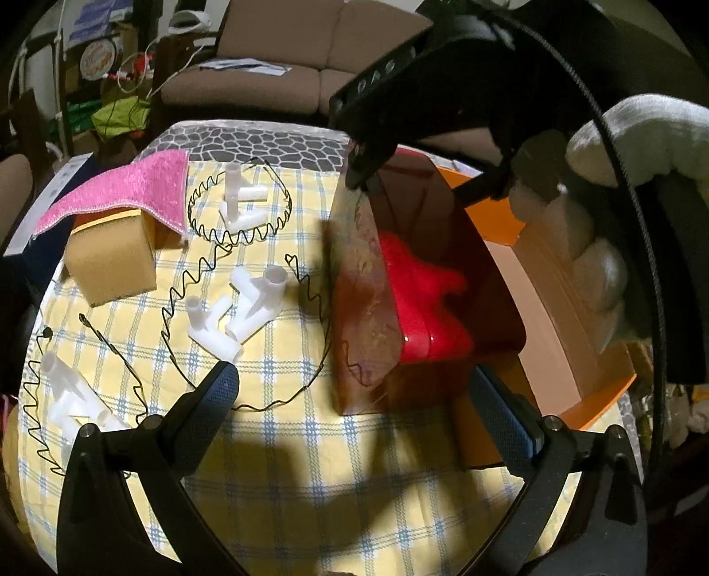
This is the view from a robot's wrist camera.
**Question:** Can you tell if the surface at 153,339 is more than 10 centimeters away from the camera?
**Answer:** Yes.

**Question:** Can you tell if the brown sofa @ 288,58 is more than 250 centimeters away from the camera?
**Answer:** No.

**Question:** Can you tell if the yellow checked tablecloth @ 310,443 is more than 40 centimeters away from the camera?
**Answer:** No.

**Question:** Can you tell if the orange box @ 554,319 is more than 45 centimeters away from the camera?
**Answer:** No.

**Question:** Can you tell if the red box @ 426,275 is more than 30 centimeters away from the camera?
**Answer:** No.

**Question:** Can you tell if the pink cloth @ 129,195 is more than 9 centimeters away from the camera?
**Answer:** Yes.

